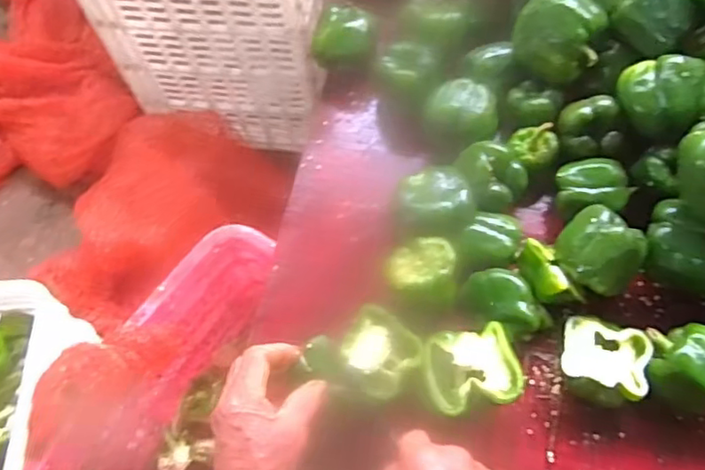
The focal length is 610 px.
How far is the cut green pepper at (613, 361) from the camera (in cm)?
56.8
